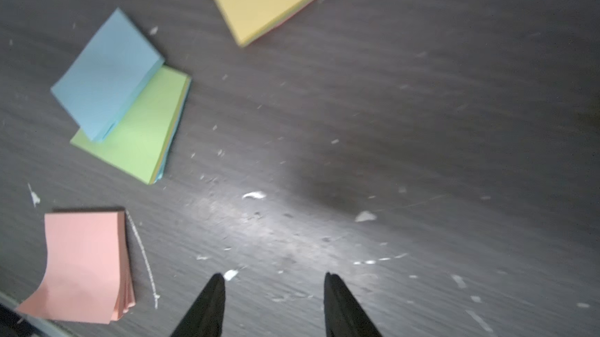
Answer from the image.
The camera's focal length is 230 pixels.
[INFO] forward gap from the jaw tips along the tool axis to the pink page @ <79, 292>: 5.5 cm
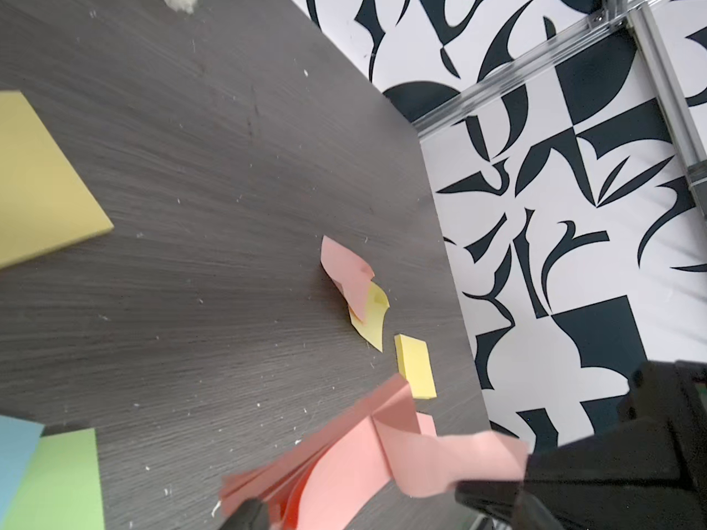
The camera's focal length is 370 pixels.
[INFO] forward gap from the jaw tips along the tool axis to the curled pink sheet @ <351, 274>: 32.7 cm
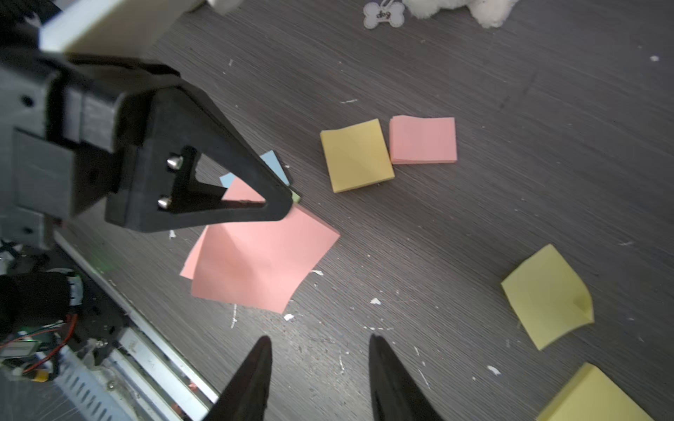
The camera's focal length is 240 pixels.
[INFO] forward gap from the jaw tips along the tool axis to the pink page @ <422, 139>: 22.6 cm
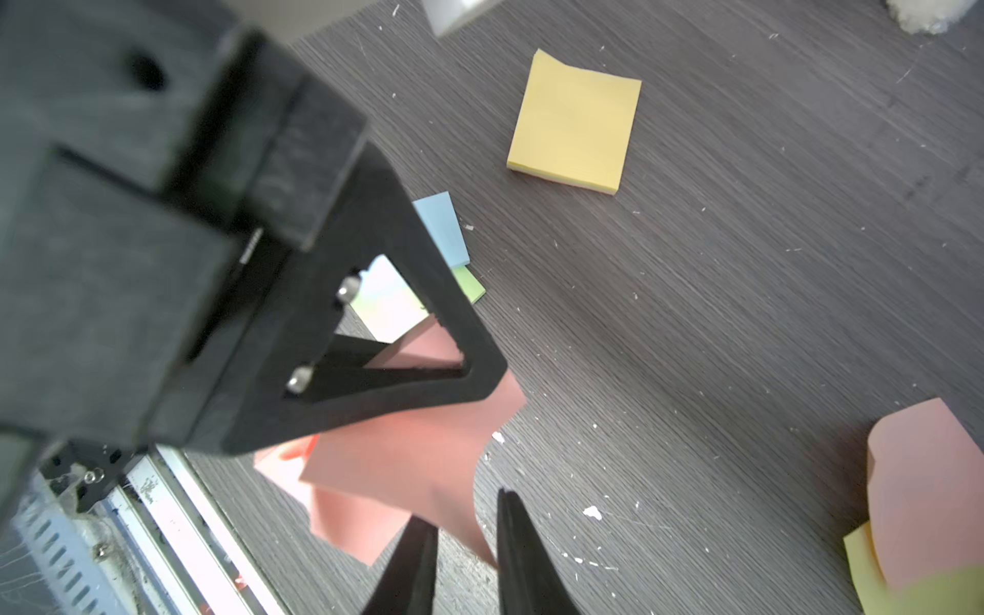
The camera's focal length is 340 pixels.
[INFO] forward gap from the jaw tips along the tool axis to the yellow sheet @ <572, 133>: 19.5 cm
